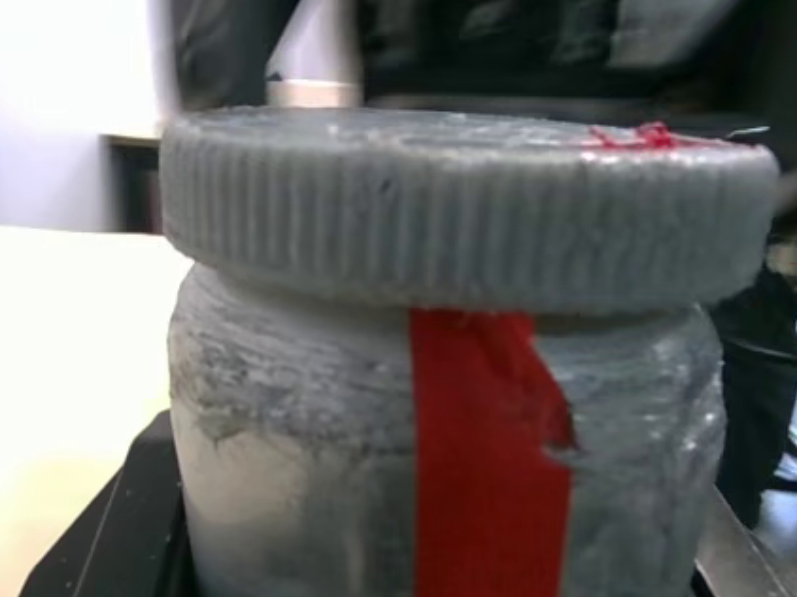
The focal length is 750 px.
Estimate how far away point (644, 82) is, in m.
0.12
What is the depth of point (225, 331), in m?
0.06
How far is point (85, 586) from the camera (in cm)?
6.1
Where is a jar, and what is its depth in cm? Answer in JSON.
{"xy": [310, 461], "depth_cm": 5.6}
